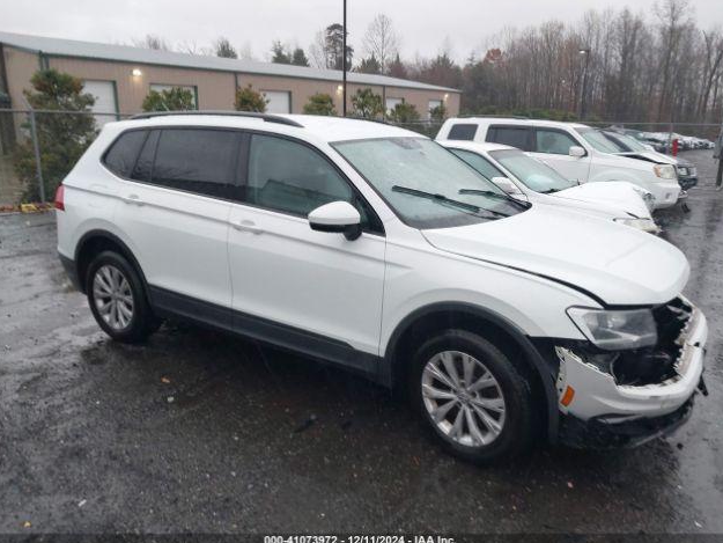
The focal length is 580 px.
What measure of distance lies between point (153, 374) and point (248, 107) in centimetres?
1631

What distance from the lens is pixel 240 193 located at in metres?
4.01

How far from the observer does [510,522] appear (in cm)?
279

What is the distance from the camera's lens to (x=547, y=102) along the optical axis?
6263cm

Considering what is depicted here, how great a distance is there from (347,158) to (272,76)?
31015 millimetres

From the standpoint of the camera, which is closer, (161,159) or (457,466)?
(457,466)

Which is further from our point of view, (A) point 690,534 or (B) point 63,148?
(B) point 63,148

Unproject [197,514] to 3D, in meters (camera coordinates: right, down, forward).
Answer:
(-0.80, 1.18, 2.81)

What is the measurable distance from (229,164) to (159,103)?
1487 centimetres

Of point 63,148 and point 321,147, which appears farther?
point 63,148

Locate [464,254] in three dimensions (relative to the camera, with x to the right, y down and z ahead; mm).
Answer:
(563, -95, 3165)

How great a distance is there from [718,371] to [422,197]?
9.24ft

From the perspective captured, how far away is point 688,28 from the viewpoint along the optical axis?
5990cm

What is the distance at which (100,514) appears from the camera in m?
2.80

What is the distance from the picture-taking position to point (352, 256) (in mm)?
3444

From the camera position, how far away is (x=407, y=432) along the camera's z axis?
358cm

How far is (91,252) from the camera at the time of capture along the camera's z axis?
4.97m

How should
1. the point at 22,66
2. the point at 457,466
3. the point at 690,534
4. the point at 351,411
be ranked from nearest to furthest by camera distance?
the point at 690,534 < the point at 457,466 < the point at 351,411 < the point at 22,66

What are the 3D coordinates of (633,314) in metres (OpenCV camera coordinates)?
(1.35, 0.21, 2.87)

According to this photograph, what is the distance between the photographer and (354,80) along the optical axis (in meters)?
37.0

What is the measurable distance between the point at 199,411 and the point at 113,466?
701mm

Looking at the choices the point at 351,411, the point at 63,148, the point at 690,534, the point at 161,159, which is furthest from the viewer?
the point at 63,148

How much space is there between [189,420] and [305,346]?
2.87 ft
